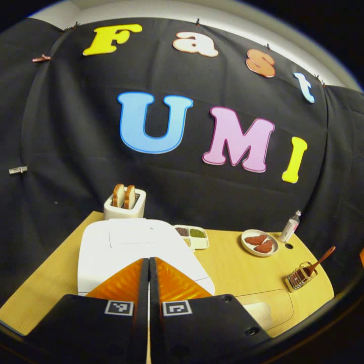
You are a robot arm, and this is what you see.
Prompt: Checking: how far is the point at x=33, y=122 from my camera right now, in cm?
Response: 48.8 cm.

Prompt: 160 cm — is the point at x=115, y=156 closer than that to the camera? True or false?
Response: True.

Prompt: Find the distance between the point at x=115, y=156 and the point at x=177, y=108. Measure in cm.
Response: 37.4 cm.

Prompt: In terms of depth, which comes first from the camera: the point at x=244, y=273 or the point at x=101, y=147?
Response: The point at x=244, y=273.

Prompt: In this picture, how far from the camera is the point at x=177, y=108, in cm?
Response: 64.4 cm.

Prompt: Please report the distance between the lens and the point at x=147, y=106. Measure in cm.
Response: 62.8 cm.

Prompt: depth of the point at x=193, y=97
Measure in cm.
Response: 63.8 cm.

